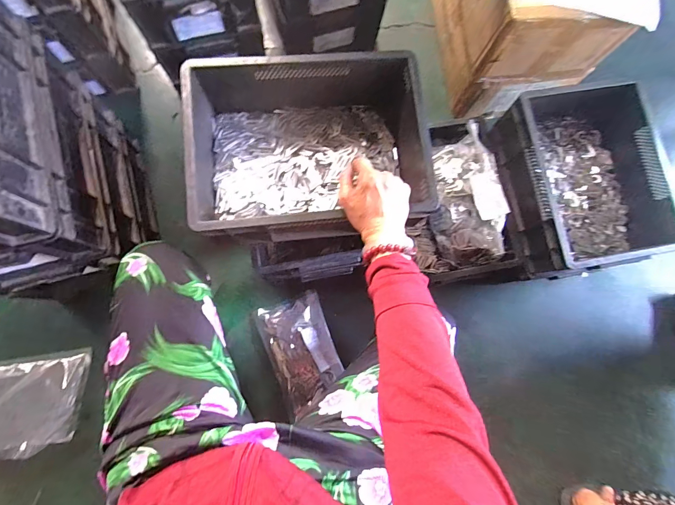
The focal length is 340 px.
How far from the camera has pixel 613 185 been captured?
0.72 metres

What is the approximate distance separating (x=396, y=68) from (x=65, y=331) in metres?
0.88

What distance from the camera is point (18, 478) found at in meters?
0.68

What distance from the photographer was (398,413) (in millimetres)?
306

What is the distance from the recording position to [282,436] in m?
0.48

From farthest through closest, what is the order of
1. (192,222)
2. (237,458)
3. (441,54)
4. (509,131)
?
(441,54), (509,131), (192,222), (237,458)

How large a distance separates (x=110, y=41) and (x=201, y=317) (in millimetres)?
667

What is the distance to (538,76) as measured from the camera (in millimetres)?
752

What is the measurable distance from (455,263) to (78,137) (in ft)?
2.39

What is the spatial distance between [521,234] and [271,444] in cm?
60.5

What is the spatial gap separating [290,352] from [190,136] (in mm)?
465

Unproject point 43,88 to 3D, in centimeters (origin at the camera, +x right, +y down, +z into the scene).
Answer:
(-43.0, -23.8, 50.9)

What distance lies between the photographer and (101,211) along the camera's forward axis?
1.845ft

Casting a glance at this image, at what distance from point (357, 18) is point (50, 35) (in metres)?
0.63

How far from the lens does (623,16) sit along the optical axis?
0.60 metres

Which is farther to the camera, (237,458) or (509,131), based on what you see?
(509,131)

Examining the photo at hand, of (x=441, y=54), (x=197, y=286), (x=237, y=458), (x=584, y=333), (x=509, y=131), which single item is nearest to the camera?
(x=237, y=458)

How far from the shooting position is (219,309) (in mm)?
753

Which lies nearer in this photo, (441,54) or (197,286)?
(197,286)

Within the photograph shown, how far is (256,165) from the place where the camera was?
561 millimetres

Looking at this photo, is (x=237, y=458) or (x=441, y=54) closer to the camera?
(x=237, y=458)

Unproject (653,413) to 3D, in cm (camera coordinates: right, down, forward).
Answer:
(78.7, 40.3, 83.2)

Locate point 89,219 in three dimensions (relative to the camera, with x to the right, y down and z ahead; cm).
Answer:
(-39.0, -5.1, 53.9)
